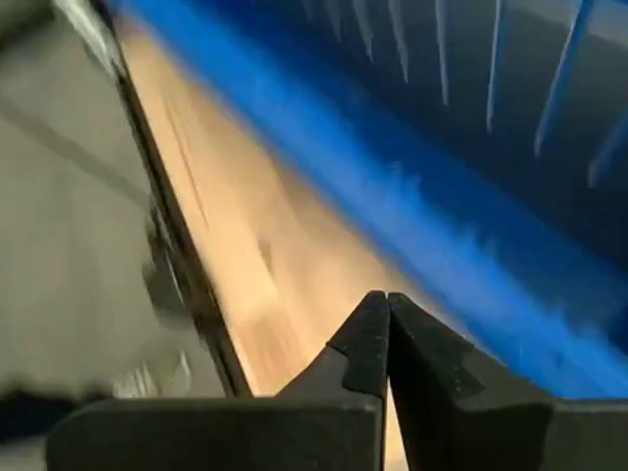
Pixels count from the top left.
**Question:** Where along the depth axis is the spot at <550, 435>, counting from the camera (cm)? Use a full sentence.
**Answer:** The spot at <550, 435> is at a depth of 3.4 centimetres.

**Question:** please estimate depth for the spot at <22, 250>
(Unit: cm) Use a full sentence.
**Answer:** The depth of the spot at <22, 250> is 145.3 centimetres.

**Question:** What's the depth of the spot at <145, 372> in this frame (cm)? Use a full sentence.
**Answer:** The range from the camera to the spot at <145, 372> is 117.9 centimetres.

**Question:** When you look at this picture and think about how far things are from the camera, which would you say is nearer, the spot at <506, 212> or the spot at <302, 212>? Use a full sentence.
**Answer:** In the depth comparison of the spot at <506, 212> and the spot at <302, 212>, the closer one is the spot at <506, 212>.

